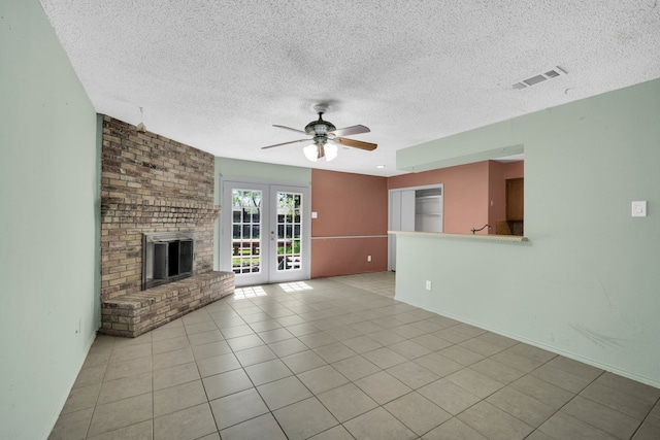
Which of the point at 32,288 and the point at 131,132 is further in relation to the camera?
the point at 131,132

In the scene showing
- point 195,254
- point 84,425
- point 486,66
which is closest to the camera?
point 84,425

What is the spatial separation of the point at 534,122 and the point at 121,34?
3.70 meters

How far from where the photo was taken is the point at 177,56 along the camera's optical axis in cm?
210

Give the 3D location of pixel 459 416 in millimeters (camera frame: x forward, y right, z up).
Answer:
(1972, 861, -1311)

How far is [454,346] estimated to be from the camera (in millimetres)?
3074

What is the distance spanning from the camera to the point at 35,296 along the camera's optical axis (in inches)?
63.0

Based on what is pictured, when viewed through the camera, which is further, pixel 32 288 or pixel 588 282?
pixel 588 282

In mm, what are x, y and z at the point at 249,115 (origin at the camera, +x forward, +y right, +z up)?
(3287, -898, 1156)

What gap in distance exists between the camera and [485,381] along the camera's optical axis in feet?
7.87

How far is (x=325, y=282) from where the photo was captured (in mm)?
6203

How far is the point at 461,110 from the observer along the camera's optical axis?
10.2 feet

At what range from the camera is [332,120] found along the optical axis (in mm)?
3391

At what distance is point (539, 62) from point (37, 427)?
388cm

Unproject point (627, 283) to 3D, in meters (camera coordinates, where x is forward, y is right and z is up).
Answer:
(2.52, 2.53, -0.54)

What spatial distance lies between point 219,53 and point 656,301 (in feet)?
12.6

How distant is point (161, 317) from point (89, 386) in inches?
53.3

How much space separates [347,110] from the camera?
3098 mm

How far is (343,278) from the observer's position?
262 inches

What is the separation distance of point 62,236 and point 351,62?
2394mm

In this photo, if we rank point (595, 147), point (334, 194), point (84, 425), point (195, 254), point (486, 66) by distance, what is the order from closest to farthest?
point (84, 425), point (486, 66), point (595, 147), point (195, 254), point (334, 194)

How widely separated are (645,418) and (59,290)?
4.01 metres

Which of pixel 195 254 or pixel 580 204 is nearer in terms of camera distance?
pixel 580 204
